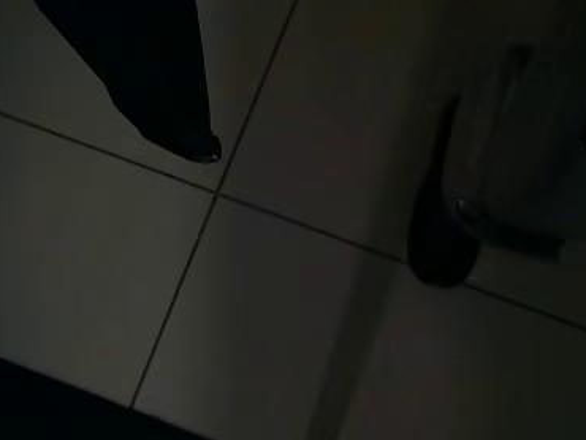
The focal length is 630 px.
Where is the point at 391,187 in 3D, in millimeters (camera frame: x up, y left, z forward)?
(33, -101, 641)

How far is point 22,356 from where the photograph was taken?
0.686 metres

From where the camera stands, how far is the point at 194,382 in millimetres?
652

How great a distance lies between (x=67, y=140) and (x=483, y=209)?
0.509m

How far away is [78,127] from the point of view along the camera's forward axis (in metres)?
0.705

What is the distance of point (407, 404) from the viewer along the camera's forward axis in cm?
61.5

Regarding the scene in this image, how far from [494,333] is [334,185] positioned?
0.717 ft

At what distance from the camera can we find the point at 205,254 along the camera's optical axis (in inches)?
26.18

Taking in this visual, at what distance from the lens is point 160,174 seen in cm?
68.3

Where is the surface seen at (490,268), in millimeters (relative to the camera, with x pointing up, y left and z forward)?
(-48, -196, 615)

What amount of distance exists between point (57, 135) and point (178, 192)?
0.494ft

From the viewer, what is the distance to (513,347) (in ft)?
1.980

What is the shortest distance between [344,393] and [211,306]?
162mm

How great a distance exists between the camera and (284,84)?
0.671 meters
